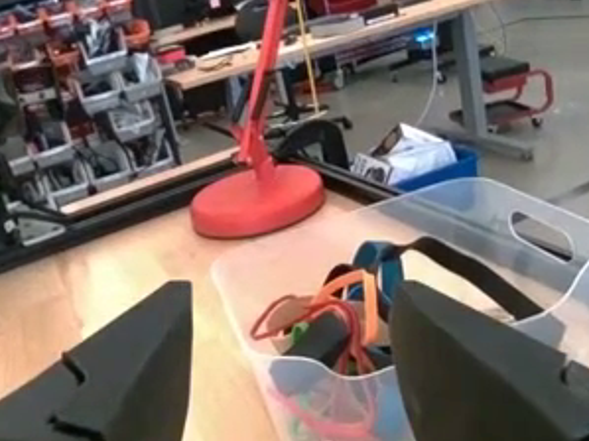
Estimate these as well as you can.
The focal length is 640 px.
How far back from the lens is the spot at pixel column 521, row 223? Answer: 0.44 metres
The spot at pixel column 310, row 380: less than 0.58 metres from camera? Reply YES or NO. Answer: YES
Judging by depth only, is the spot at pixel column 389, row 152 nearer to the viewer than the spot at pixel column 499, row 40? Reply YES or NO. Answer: YES
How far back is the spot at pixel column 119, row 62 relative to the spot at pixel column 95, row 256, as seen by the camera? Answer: 1.49 metres
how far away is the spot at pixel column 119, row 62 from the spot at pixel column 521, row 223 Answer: 1.97 metres
